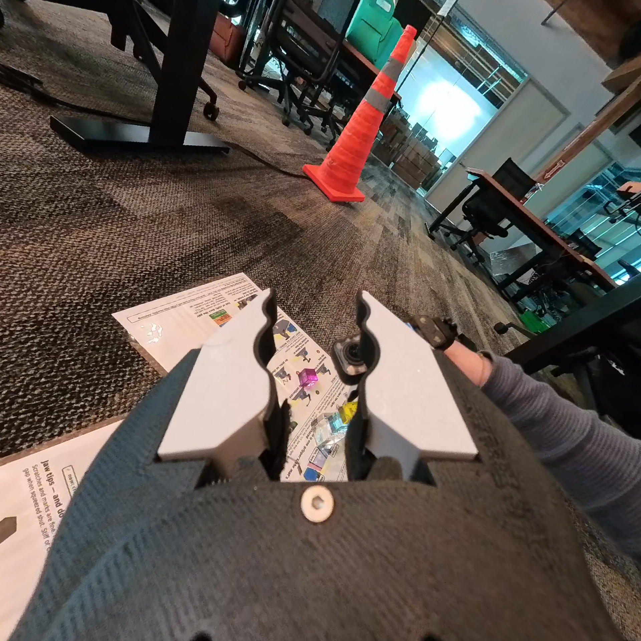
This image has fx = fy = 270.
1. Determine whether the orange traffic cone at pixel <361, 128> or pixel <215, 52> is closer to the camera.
The orange traffic cone at pixel <361, 128>.
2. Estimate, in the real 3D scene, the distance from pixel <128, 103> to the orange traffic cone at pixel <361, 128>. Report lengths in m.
About 0.962 m.
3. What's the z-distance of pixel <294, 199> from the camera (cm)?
About 114.6 cm.
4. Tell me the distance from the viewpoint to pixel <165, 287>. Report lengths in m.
About 0.468 m.
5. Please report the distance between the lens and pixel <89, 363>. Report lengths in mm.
About 330 mm.
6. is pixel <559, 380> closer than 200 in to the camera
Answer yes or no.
Yes.
